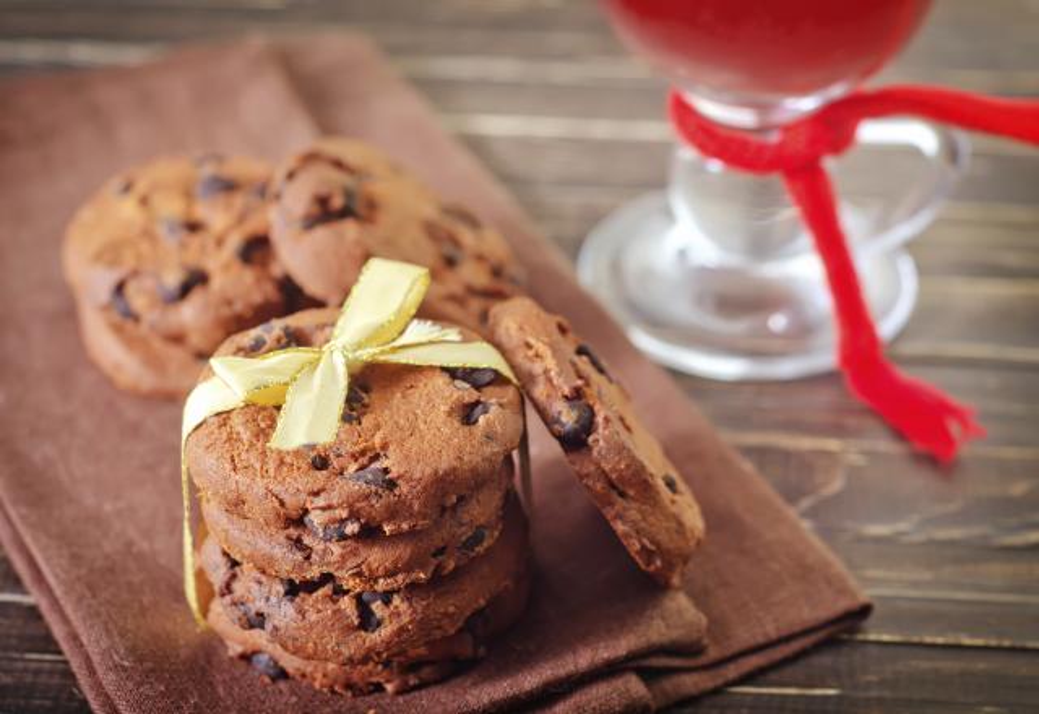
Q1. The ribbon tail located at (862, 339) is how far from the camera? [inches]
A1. 18.1

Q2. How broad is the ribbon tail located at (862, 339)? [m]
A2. 0.010

